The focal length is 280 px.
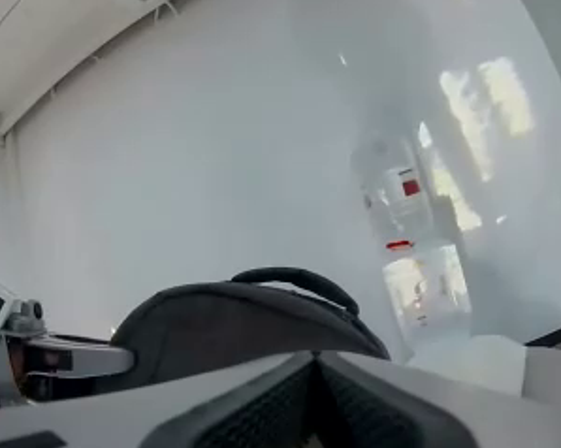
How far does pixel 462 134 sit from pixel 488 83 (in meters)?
0.32

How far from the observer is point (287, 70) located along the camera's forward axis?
53.12 inches

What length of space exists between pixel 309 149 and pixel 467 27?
42.45 inches

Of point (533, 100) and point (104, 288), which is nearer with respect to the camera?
point (533, 100)

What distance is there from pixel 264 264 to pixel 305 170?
1.692 feet

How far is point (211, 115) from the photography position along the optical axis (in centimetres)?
146.7

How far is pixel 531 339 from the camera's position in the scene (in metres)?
1.11

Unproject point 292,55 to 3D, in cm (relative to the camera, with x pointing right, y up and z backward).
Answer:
(4.4, 87.1, -133.6)

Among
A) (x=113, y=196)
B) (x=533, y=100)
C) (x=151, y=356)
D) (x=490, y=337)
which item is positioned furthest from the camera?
(x=113, y=196)

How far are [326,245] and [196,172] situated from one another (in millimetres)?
788

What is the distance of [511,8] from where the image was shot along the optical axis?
100.0cm

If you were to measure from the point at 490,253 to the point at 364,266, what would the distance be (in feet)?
2.09

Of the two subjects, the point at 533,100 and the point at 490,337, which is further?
the point at 533,100

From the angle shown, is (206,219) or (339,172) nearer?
(339,172)

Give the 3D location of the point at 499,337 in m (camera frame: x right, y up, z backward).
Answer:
(0.736, -0.405, -0.770)

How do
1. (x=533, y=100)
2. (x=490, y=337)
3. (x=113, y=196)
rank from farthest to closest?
(x=113, y=196) > (x=533, y=100) > (x=490, y=337)

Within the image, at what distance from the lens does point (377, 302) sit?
4.289 ft

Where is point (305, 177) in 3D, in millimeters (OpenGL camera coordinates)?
(121, 223, -1361)

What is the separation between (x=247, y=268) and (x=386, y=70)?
1225mm

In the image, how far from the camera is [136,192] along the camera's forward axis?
161.9 cm

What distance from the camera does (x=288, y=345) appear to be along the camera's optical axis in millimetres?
287

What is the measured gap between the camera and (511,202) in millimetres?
1111

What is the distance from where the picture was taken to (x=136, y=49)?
158.9cm
